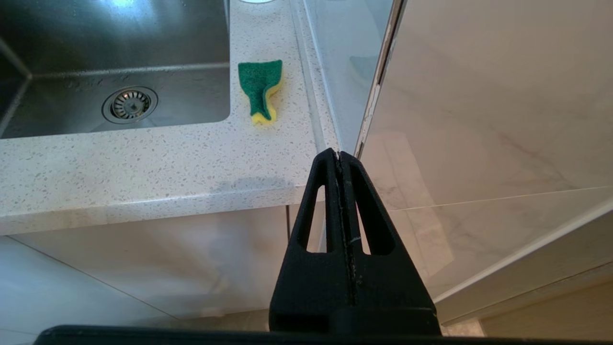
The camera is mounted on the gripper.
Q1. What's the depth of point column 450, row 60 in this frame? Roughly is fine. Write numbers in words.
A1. sixteen centimetres

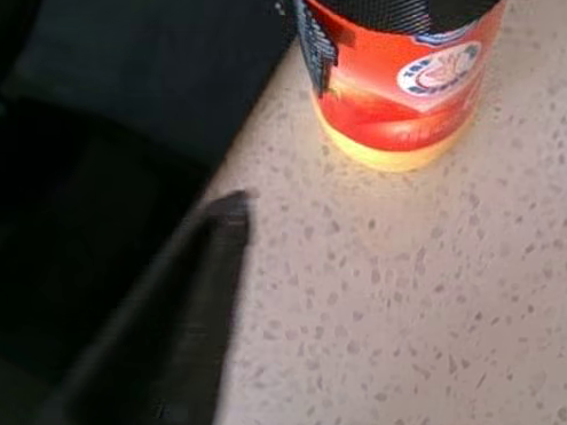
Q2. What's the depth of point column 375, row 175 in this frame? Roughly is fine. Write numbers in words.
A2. twenty-four centimetres

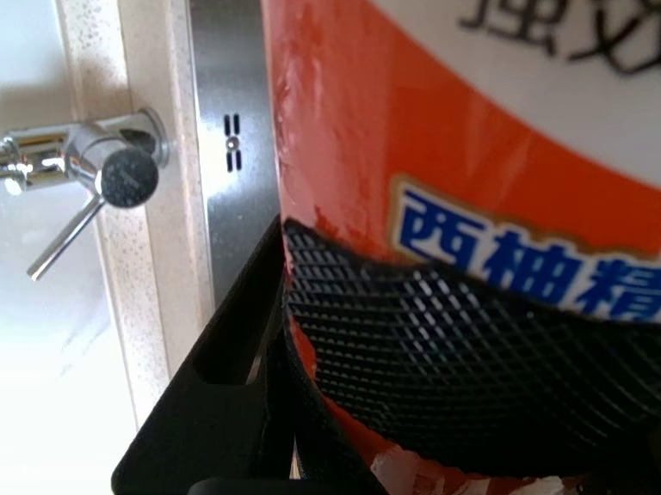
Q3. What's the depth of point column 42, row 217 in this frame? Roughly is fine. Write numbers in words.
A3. fifty-one centimetres

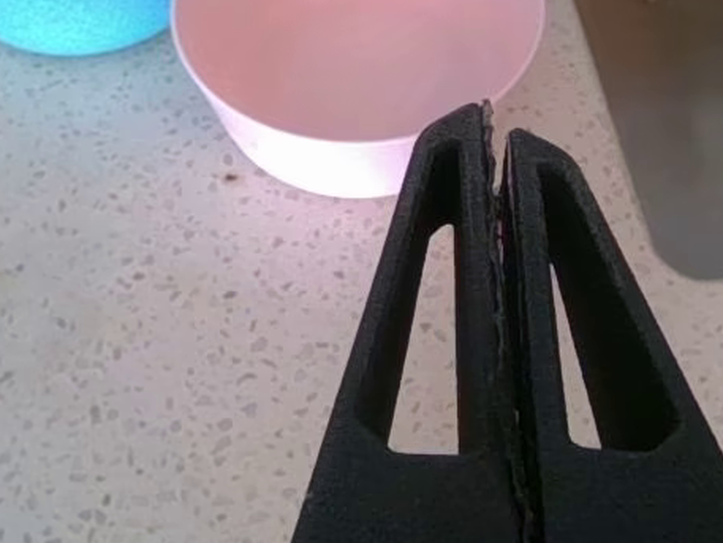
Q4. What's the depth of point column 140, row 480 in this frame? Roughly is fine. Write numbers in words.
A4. thirty centimetres

